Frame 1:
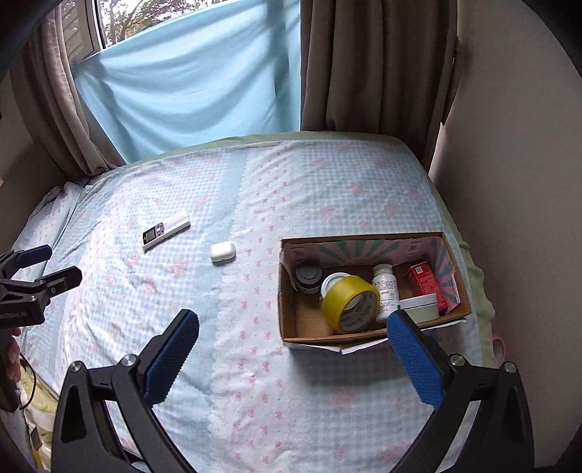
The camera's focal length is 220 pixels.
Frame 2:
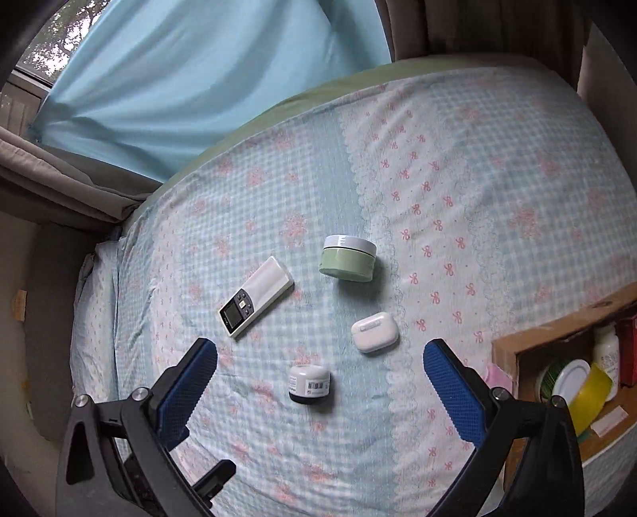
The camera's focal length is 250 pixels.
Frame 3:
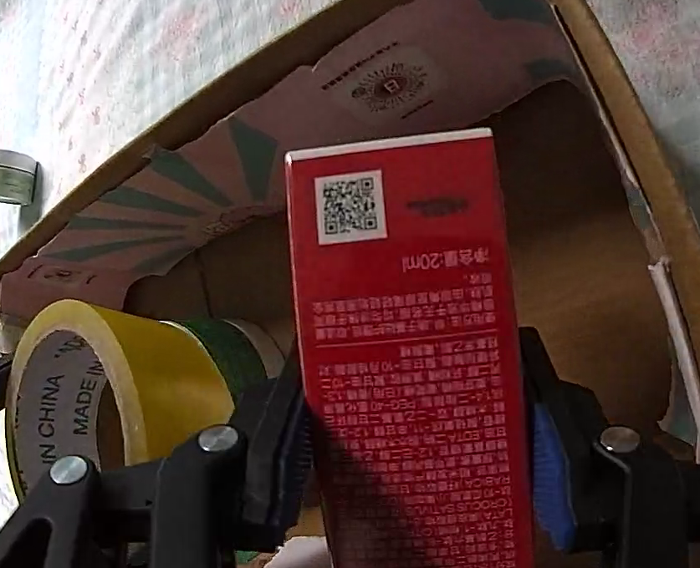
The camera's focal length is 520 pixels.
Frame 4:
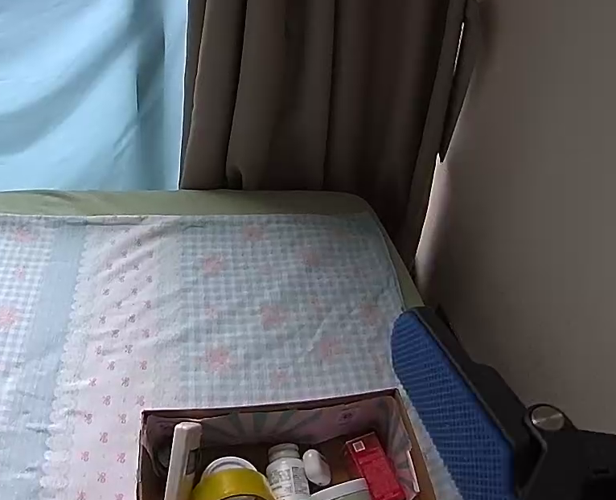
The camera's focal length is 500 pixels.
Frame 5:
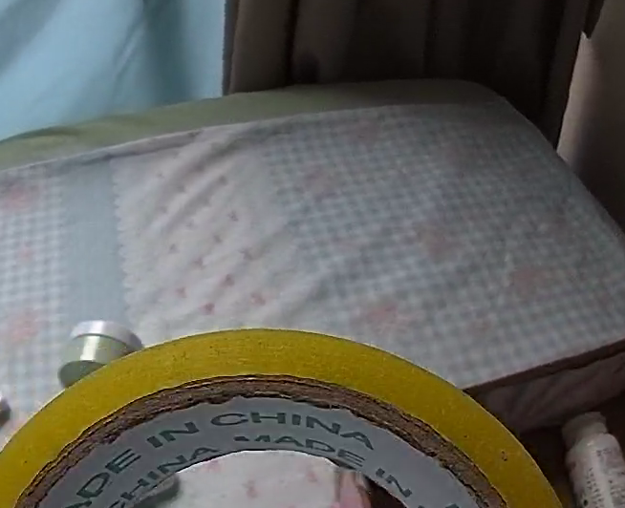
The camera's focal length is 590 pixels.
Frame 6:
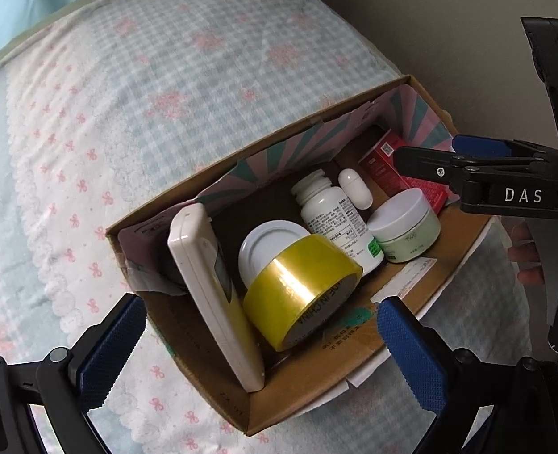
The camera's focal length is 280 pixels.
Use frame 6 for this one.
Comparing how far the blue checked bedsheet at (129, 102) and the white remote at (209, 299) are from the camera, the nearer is the white remote.
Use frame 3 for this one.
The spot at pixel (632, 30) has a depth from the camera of 0.159 meters.
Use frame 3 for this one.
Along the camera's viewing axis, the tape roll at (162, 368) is 0.142 meters out.
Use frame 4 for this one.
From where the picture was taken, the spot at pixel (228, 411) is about 0.562 meters away.
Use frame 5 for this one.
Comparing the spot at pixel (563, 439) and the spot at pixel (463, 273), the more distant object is the spot at pixel (463, 273).
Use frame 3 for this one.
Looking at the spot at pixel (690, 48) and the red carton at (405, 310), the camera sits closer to the red carton at (405, 310).
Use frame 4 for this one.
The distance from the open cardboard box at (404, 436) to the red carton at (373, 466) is 0.055 meters.
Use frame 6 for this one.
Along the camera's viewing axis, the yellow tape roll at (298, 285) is 0.182 meters out.
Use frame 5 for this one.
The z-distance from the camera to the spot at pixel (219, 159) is 0.706 meters.
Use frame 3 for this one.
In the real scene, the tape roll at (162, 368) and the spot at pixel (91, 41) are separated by 0.368 meters, point to point.
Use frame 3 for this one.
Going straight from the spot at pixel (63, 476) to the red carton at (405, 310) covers 0.068 meters.
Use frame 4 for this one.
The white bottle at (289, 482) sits 0.551 meters from the camera.
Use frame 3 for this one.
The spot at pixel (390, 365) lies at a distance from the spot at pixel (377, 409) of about 0.009 meters.
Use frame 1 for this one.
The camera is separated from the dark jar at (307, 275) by 0.396 meters.
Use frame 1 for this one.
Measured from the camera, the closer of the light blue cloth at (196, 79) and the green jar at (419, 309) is the green jar.
